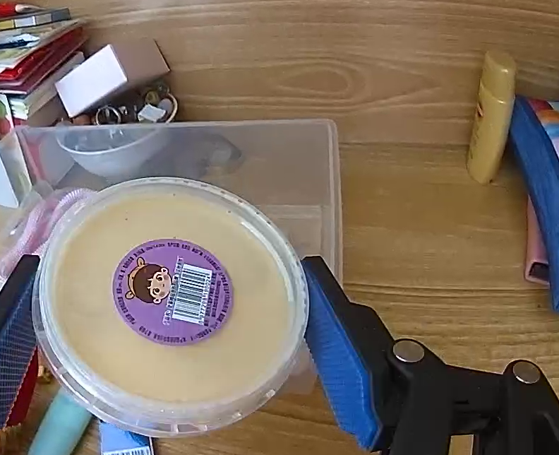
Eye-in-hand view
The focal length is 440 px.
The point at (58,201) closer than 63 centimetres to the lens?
yes
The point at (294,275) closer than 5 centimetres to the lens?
no
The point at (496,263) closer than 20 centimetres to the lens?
no
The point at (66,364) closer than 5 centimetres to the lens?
no
